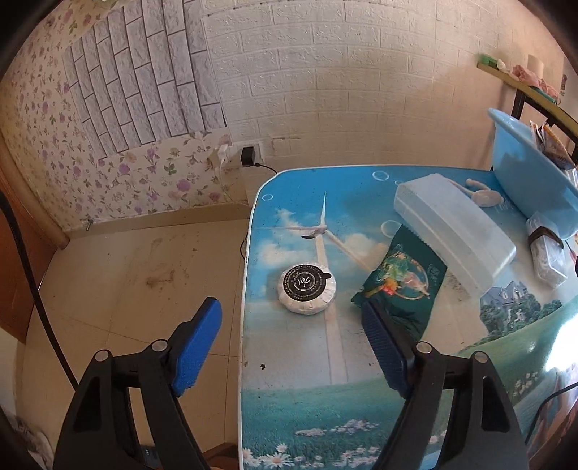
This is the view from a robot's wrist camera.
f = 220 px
**Let me know the depth of point 174,227.**
~100.3 cm

**I need to know which is nearer the camera, point 127,213 or point 442,351.**
point 442,351

**Which is closer: point 118,233, point 447,312?**
point 447,312

**What's the camera depth reading for point 303,258?**
~16.6 cm

**Camera distance of point 375,322?**
~8.9 cm

**Give the 3D distance separating point 127,213 and point 447,312.**
~130.3 cm

